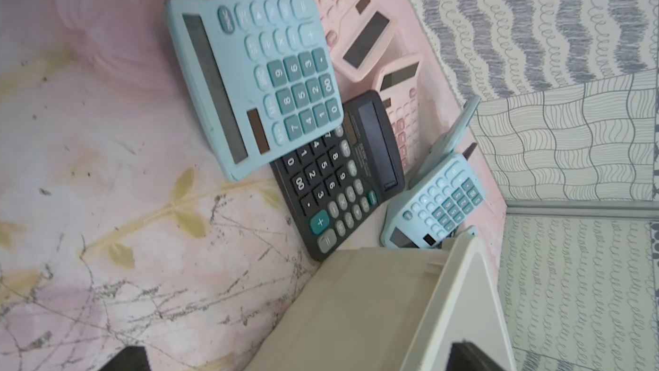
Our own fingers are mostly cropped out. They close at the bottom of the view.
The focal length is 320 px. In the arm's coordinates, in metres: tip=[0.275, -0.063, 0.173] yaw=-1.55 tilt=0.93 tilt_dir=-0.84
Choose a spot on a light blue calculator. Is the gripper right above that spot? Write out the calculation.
Light blue calculator: pixel (252, 50)
Where the gripper would land: (126, 282)
Error right in the picture ≈ 0.073 m
Error up in the picture ≈ 0.158 m
Picture right, in the arm's axes = (cos(yaw), sin(yaw)) = (cos(-1.55), sin(-1.55)) = (0.021, -1.000)
Picture up, in the arm's axes = (-sin(yaw), cos(yaw)) = (1.000, 0.021)
Move = error right * picture right + error up * picture up = 0.073 * (0.021, -1.000) + 0.158 * (1.000, 0.021) = (0.160, -0.070) m
Goal = tip + move = (0.275, -0.063) + (0.160, -0.070) = (0.435, -0.133) m
Length of the move = sqrt(0.160^2 + (-0.070)^2) = 0.175 m
Lined up (within 0.02 m)? 0.175 >= 0.02, so no
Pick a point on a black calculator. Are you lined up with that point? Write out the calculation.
Black calculator: pixel (340, 174)
Where the gripper would land: (126, 282)
Error right in the picture ≈ 0.194 m
Error up in the picture ≈ 0.076 m
Picture right, in the arm's axes = (cos(yaw), sin(yaw)) = (cos(-1.55), sin(-1.55)) = (0.021, -1.000)
Picture up, in the arm's axes = (-sin(yaw), cos(yaw)) = (1.000, 0.021)
Move = error right * picture right + error up * picture up = 0.194 * (0.021, -1.000) + 0.076 * (1.000, 0.021) = (0.080, -0.192) m
Goal = tip + move = (0.275, -0.063) + (0.080, -0.192) = (0.355, -0.255) m
Length of the move = sqrt(0.080^2 + (-0.192)^2) = 0.208 m
Lined up (within 0.02 m)? 0.208 >= 0.02, so no
